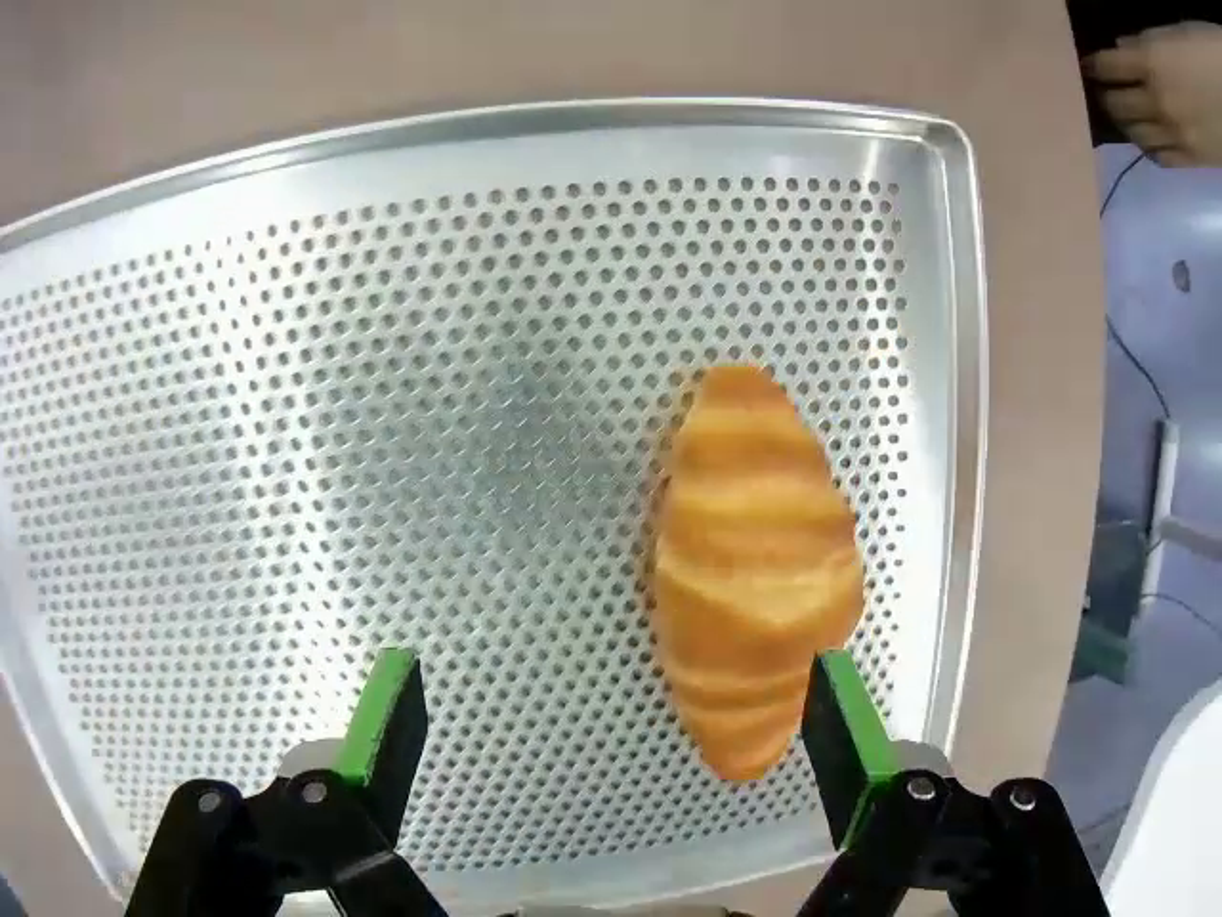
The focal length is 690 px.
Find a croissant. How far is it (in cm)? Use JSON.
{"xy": [757, 564], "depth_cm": 19.1}
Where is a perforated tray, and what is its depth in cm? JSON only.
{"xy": [346, 390], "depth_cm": 20.8}
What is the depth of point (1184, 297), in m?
1.250
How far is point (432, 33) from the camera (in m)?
0.189
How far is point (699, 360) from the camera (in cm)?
22.3
